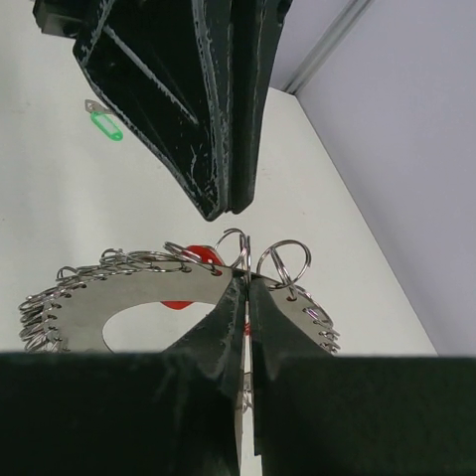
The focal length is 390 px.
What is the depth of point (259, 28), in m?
0.142
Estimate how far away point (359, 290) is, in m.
0.621
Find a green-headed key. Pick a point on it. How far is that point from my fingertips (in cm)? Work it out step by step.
Where the fingertips would meet: at (248, 287), depth ≈ 14.9 cm
Green-headed key: at (106, 125), depth ≈ 50.0 cm
Ahead = object depth - fingertip depth = 50.0 - 14.9 = 35.1 cm
Right of the fingertips ≈ -18.7 cm
Down from the fingertips ≈ -16.8 cm
Total distance = √(ahead² + right² + down²) = √(35.1² + (-18.7)² + (-16.8)²) = 43.2 cm
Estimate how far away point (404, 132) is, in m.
0.726
